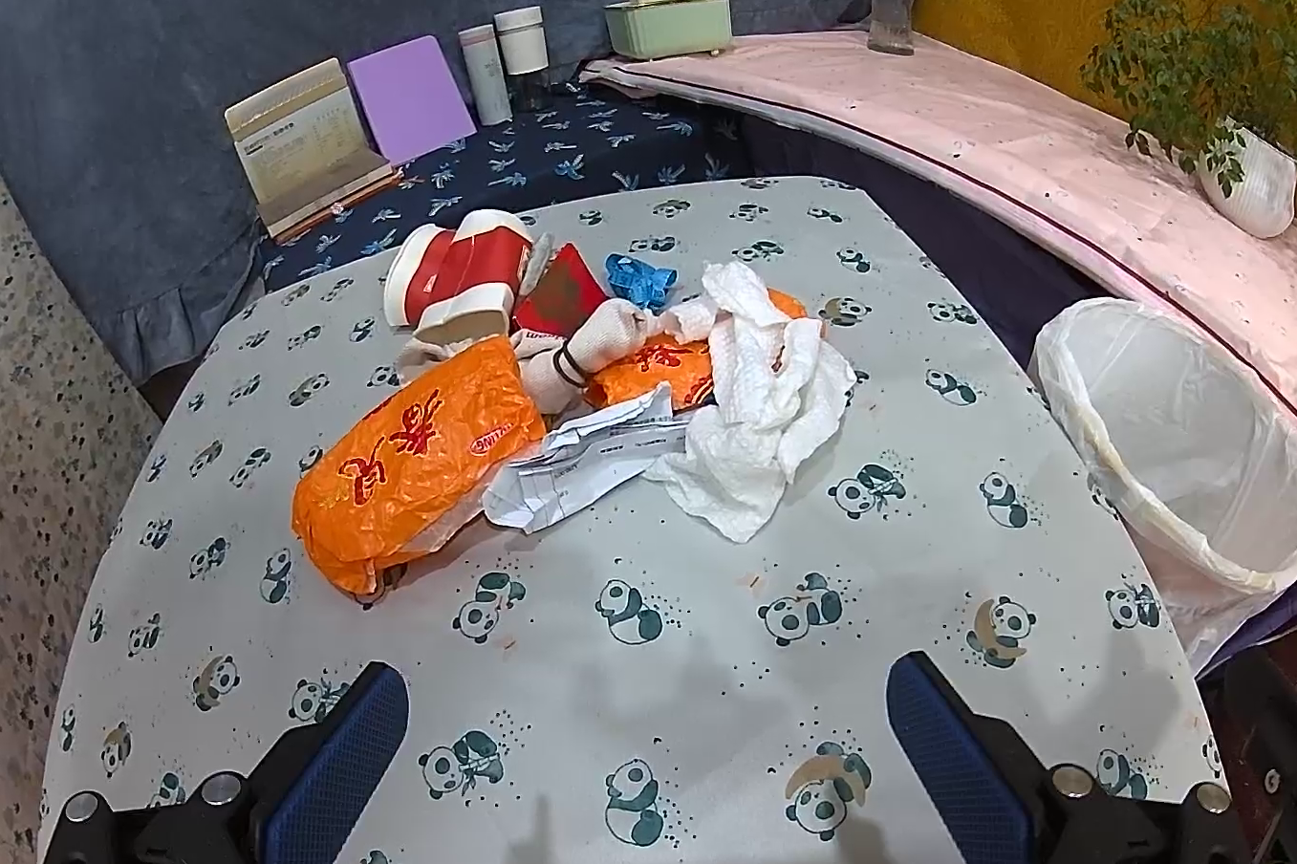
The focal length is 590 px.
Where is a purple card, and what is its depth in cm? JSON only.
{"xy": [403, 85], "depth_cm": 75.3}
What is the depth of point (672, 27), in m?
0.743
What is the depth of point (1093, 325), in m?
0.327
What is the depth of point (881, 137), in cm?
49.3
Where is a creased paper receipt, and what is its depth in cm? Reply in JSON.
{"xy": [590, 457], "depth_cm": 27.1}
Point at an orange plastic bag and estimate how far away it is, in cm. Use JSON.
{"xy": [399, 486], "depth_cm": 25.3}
